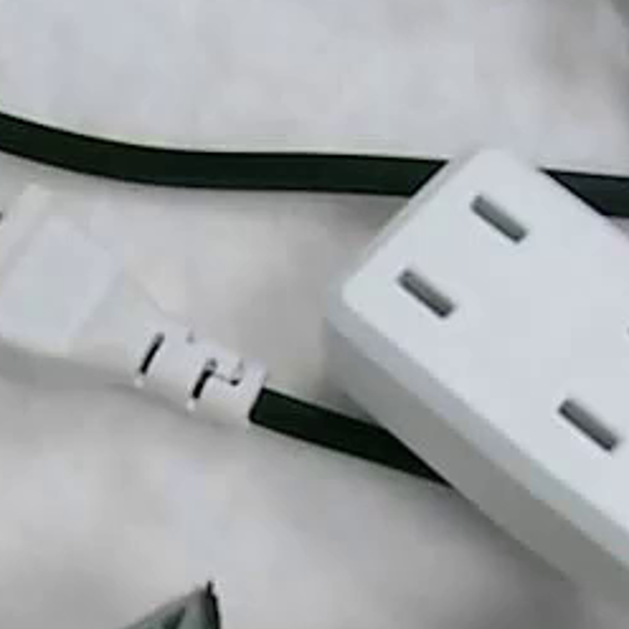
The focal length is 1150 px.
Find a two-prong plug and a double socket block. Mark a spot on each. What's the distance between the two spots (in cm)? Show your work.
Two-prong plug: at (46, 290), depth ≈ 13.0 cm
Double socket block: at (569, 371), depth ≈ 11.0 cm
Gap across the image ≈ 5.4 cm
Depth gap = 13.0 − 11.0 = 2.0 cm
Distance = √(gap across the image² + depth gap²) = √(5.4² + 2.0²) = 5.8 cm
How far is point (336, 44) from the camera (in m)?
0.137
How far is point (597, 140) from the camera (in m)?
0.132
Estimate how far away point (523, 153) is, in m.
0.133
